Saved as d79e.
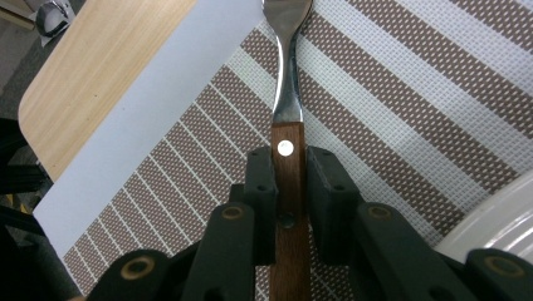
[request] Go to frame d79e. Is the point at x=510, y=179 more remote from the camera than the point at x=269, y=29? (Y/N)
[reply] N
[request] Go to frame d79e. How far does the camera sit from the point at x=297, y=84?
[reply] 11.7 cm
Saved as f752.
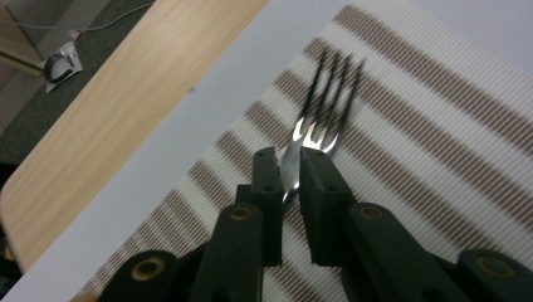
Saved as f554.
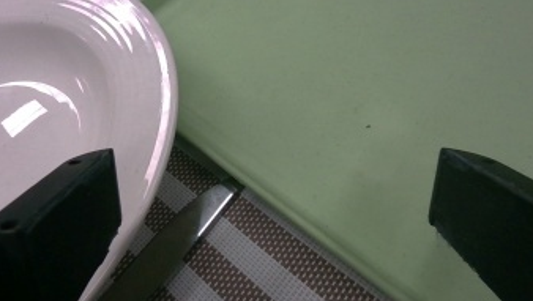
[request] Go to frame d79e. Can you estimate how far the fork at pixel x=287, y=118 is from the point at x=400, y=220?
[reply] 5.4 cm
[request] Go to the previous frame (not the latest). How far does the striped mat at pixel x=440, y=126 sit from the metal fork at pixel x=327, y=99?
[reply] 5.2 cm
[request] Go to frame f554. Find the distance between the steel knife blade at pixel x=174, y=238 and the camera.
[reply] 13.7 cm
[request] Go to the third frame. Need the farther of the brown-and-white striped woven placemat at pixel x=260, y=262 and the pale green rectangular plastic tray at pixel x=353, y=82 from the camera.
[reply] the pale green rectangular plastic tray
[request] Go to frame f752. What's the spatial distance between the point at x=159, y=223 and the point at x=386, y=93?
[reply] 13.9 cm
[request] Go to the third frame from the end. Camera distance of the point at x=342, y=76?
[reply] 11.8 cm
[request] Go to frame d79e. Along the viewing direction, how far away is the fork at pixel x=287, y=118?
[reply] 10.3 cm
